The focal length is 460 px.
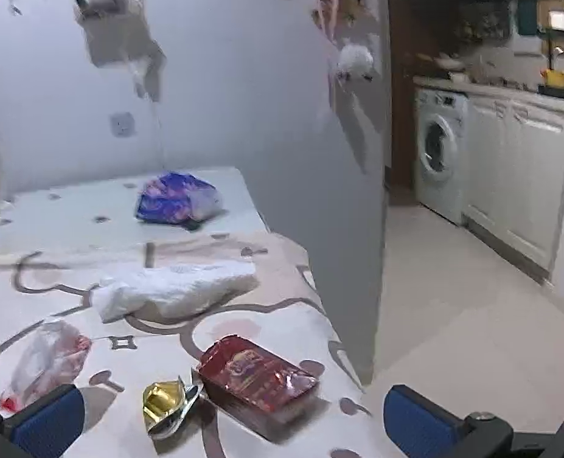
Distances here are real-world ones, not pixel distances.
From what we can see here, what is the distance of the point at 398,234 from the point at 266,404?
249.0 cm

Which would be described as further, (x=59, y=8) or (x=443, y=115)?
(x=443, y=115)

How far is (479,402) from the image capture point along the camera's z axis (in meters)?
1.307

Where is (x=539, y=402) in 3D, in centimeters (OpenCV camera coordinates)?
(88.7, 54.7, 127.2)

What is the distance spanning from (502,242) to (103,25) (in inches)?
86.93

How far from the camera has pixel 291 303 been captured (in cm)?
46.2

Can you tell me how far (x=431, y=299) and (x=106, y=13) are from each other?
5.546ft

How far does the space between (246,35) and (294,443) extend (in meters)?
0.974

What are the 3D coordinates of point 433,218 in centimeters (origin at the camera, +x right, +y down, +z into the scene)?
(102.3, -9.0, 295.8)

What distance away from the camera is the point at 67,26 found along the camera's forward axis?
3.086ft

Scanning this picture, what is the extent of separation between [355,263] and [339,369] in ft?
3.112

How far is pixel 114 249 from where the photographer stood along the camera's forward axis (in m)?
0.590

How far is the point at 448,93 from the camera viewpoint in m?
2.645

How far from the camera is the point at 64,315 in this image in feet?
1.481

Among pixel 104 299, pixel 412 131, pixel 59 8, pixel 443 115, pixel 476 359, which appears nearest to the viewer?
pixel 104 299

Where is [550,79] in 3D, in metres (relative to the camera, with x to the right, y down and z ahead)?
(1.261, -0.724, 1.777)

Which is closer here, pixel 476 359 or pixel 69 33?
pixel 69 33

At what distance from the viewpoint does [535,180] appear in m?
1.975

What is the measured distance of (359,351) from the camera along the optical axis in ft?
4.631

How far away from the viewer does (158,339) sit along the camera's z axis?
0.409 m

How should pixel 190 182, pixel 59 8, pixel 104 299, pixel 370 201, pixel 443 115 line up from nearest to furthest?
pixel 104 299 < pixel 190 182 < pixel 59 8 < pixel 370 201 < pixel 443 115

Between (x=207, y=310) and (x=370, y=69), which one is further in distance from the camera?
(x=370, y=69)

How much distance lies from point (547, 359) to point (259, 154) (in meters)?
1.317
